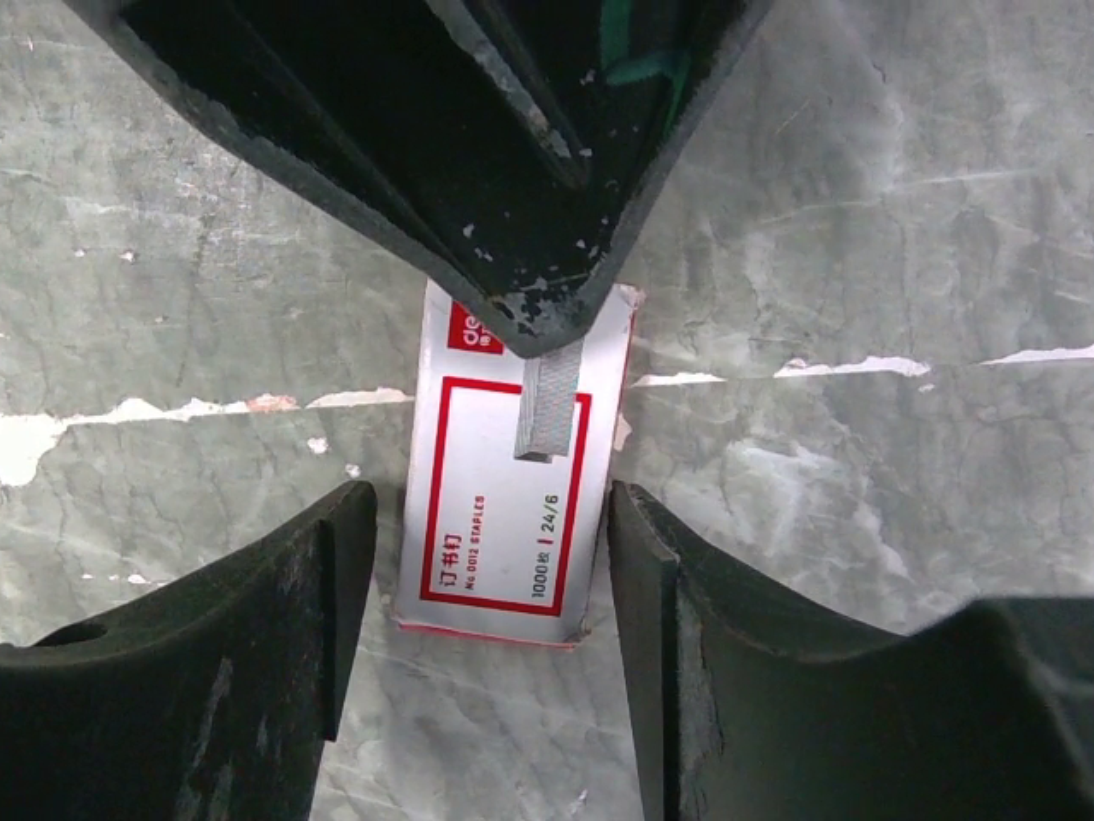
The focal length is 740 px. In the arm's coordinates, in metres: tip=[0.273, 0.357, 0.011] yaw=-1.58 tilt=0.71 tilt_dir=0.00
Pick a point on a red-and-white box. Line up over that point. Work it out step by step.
Red-and-white box: pixel (501, 512)
Spot straight below the gripper: (489, 500)
Error right in the picture ~ 0.003 m
Error up in the picture ~ 0.001 m
Picture right, in the arm's axes = (cos(yaw), sin(yaw)) = (cos(-1.58), sin(-1.58)) = (-0.009, -1.000)
Picture up, in the arm's axes = (-sin(yaw), cos(yaw)) = (1.000, -0.009)
Move = error right * picture right + error up * picture up = 0.003 * (-0.009, -1.000) + 0.001 * (1.000, -0.009) = (0.001, -0.003) m
Target = tip + move = (0.273, 0.357) + (0.001, -0.003) = (0.274, 0.354) m
Distance to move = sqrt(0.001**2 + (-0.003)**2) = 0.003 m
Lined up already (within 0.02 m)? 0.003 < 0.02, so yes
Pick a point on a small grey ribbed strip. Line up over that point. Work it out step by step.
Small grey ribbed strip: pixel (561, 380)
Spot straight below the gripper: (489, 500)
Error right in the picture ~ 0.014 m
Error up in the picture ~ 0.026 m
Picture right, in the arm's axes = (cos(yaw), sin(yaw)) = (cos(-1.58), sin(-1.58)) = (-0.009, -1.000)
Picture up, in the arm's axes = (-sin(yaw), cos(yaw)) = (1.000, -0.009)
Move = error right * picture right + error up * picture up = 0.014 * (-0.009, -1.000) + 0.026 * (1.000, -0.009) = (0.026, -0.014) m
Target = tip + move = (0.273, 0.357) + (0.026, -0.014) = (0.299, 0.343) m
Distance to move = sqrt(0.026**2 + (-0.014)**2) = 0.030 m
Lined up already (within 0.02 m)? 0.030 >= 0.02, so no
